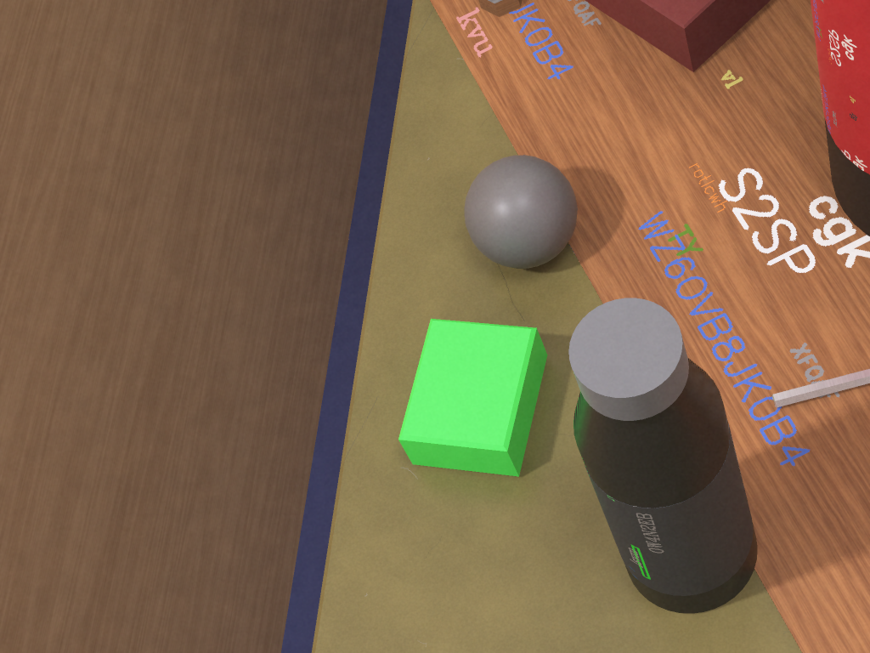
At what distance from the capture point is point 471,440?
622mm

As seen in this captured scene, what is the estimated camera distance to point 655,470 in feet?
1.682

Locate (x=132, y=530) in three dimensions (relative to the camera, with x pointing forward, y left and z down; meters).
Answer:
(1.264, 0.203, 0.137)

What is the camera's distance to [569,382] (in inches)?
25.55

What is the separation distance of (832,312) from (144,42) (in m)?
0.766

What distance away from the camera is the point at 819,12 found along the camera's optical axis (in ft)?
1.863

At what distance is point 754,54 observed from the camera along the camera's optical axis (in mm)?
698

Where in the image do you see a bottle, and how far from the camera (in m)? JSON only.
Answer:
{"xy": [661, 457], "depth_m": 0.510}

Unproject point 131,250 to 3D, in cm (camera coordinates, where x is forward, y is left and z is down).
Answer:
(127.1, 20.5, -5.1)

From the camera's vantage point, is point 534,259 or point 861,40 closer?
point 861,40

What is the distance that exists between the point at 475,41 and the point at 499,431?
0.605ft

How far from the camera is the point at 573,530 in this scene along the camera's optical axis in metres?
0.621

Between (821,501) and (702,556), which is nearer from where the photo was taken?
(702,556)

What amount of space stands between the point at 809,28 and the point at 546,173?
0.125m

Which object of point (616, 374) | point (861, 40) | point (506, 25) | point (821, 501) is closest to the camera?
point (616, 374)

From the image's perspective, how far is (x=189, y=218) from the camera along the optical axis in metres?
1.368

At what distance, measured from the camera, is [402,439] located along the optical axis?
0.630 metres

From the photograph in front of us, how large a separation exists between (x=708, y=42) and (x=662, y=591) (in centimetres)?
21.9
